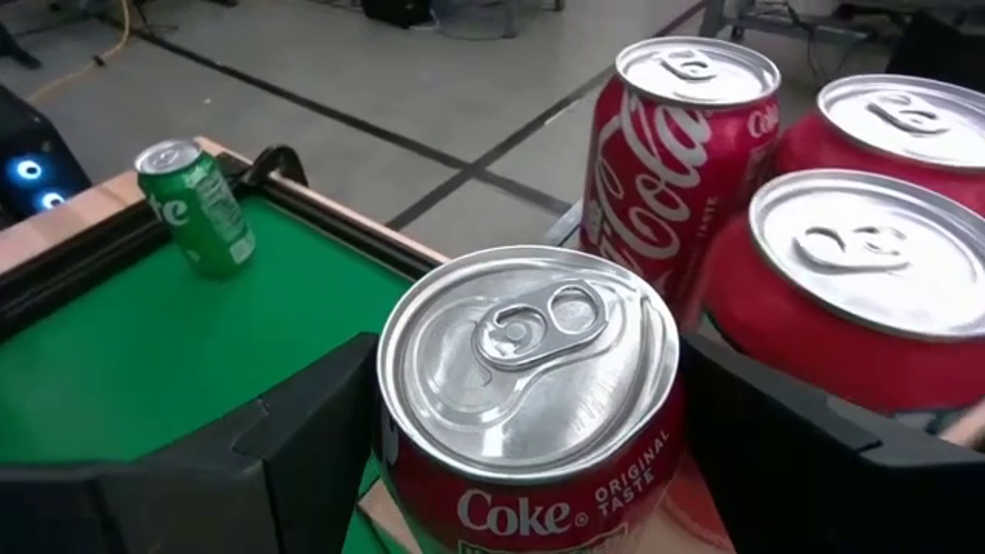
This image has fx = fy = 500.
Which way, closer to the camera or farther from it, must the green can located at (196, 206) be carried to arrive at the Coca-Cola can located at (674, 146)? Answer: closer
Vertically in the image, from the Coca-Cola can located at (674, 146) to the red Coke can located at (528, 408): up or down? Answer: down
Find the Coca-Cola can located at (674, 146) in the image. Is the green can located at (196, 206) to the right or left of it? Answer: left
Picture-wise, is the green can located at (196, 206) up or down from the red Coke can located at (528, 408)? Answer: up
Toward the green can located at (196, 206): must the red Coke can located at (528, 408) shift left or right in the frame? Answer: left
